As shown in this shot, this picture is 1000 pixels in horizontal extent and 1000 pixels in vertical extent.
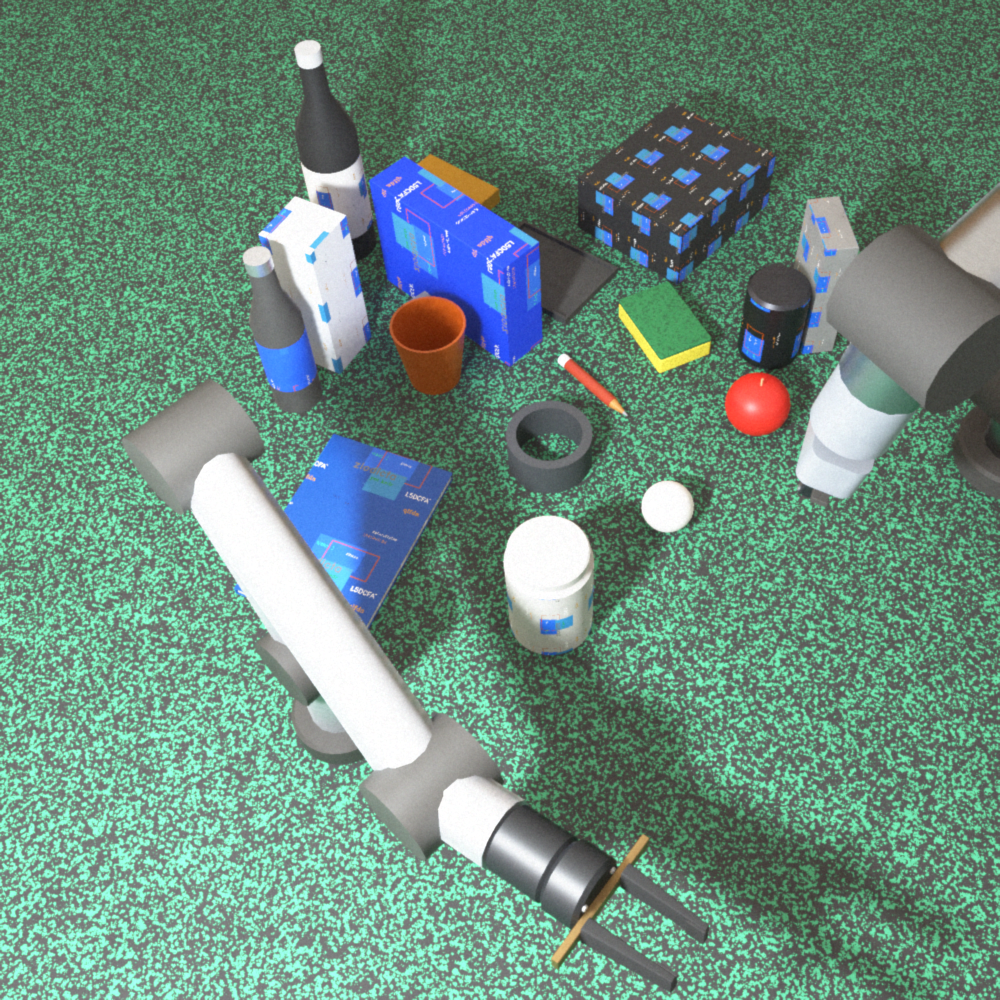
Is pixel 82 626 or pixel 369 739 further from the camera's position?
pixel 82 626

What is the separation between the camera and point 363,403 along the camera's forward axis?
4.724 feet

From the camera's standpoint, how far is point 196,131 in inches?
69.31

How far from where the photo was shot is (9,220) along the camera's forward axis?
1.669m

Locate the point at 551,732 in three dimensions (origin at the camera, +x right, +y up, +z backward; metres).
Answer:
(0.052, -0.234, -1.181)

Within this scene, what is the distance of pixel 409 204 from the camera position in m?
1.393

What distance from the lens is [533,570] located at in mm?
1125

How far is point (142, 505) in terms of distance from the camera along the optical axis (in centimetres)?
137.0

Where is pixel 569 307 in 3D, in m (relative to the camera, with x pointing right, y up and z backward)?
(0.089, 0.247, -1.509)

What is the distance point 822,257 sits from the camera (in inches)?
52.08

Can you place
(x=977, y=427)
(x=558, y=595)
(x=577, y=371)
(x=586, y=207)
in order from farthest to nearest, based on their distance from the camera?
(x=586, y=207) → (x=577, y=371) → (x=977, y=427) → (x=558, y=595)

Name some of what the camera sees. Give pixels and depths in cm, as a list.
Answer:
- jar [549,584]: 111.6 cm
- box [823,265]: 132.4 cm

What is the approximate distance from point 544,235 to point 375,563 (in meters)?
0.552

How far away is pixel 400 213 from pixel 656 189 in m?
0.335

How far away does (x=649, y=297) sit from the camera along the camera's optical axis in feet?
4.838

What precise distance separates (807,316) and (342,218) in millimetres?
561

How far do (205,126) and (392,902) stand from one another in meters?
1.203

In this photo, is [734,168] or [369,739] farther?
[734,168]
